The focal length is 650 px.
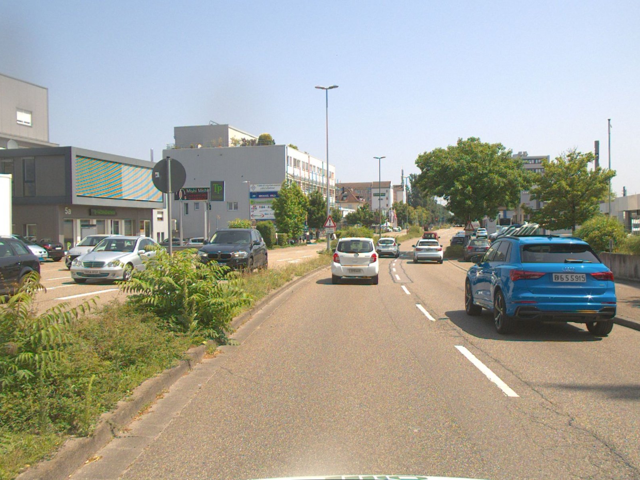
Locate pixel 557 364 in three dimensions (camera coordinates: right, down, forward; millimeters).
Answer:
(2940, 1463, 7905)

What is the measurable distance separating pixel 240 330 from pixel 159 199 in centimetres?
4756

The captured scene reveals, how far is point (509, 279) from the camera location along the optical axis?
10248mm

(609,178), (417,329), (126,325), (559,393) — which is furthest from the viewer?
(609,178)

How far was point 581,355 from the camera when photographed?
849 cm

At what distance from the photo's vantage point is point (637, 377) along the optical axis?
7.10 metres

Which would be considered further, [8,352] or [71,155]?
[71,155]

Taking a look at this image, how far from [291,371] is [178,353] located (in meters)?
1.34

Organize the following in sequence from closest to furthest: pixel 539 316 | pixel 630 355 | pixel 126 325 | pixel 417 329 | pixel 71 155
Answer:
1. pixel 126 325
2. pixel 630 355
3. pixel 539 316
4. pixel 417 329
5. pixel 71 155

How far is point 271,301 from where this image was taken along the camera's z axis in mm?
15586

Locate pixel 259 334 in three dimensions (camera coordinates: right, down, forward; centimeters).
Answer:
(-93, 141, 1013)

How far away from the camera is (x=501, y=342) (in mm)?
9565

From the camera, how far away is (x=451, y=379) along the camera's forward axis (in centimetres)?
692

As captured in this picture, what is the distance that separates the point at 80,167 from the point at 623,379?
4378 cm

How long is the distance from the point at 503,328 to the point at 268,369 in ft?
16.8

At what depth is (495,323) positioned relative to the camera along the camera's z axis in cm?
1167

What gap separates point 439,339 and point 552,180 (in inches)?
934

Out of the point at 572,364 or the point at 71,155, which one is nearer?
the point at 572,364

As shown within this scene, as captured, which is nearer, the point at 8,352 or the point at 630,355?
the point at 8,352

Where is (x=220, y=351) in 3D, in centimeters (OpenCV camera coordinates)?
(-132, 141, 867)

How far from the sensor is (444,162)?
1874 inches

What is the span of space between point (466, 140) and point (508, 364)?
4247cm

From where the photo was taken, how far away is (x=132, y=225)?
179 ft
